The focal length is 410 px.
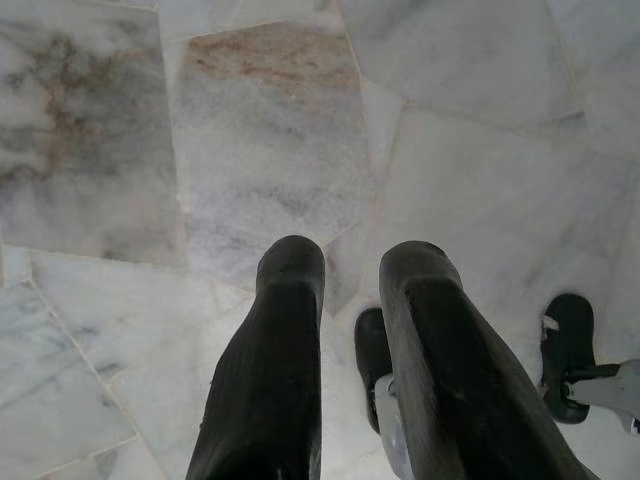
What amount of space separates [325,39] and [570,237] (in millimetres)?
486

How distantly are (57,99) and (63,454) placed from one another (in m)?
0.57

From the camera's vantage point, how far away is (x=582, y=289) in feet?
2.02

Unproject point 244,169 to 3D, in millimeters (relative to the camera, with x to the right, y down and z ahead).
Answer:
(-123, -112, 639)

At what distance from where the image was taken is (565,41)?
61.9 cm

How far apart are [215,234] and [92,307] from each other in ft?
0.76

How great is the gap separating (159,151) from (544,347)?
0.67m

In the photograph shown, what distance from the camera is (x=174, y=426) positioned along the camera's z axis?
2.121 ft

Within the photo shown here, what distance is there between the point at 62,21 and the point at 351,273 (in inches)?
24.24

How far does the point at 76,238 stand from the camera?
2.136 ft

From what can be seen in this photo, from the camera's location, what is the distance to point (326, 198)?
0.63 metres

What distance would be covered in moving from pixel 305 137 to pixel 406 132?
0.513 ft

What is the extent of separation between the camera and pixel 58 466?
0.66 meters

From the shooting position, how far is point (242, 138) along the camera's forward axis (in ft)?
2.10

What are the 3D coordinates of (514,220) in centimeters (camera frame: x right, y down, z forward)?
(29.4, -3.1, 62.3)

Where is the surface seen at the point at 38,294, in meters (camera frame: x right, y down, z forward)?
(-0.459, 0.086, 0.654)

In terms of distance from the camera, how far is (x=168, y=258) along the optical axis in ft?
2.12

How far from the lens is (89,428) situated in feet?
2.14
